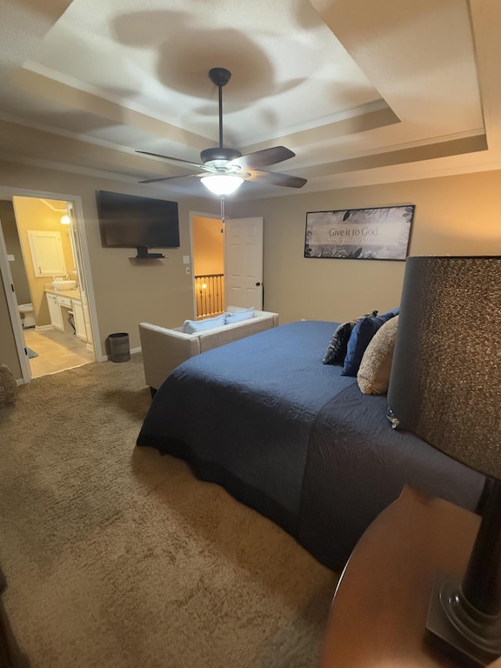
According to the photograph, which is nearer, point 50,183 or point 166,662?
point 166,662

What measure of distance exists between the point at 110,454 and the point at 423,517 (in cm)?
222

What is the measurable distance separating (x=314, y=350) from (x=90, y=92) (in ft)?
9.12

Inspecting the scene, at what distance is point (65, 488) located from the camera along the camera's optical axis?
6.79 feet

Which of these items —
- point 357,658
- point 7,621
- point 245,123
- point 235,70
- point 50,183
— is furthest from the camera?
point 50,183

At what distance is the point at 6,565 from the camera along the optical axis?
158cm

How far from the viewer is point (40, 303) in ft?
19.3

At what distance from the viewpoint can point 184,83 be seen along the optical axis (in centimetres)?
235

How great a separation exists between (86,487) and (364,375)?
6.41 ft

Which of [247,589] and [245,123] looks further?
[245,123]

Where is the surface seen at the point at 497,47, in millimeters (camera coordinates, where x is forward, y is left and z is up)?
(1444, -1211, 1400)

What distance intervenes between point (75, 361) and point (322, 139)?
4141 millimetres

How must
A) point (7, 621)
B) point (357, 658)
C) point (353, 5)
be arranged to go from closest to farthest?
1. point (357, 658)
2. point (7, 621)
3. point (353, 5)

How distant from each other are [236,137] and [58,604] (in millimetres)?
4011

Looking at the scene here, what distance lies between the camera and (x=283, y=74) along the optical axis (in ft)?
7.22

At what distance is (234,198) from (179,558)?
17.0ft

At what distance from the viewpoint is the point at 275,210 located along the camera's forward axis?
4.91 meters

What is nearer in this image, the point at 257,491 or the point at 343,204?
the point at 257,491

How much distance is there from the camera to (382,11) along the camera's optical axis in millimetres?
1364

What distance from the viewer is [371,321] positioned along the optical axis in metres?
2.03

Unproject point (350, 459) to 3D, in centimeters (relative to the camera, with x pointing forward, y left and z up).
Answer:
(142, -47, -59)

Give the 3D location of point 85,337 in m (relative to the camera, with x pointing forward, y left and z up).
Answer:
(5.01, 2.68, -0.06)

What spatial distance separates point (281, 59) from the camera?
2036mm
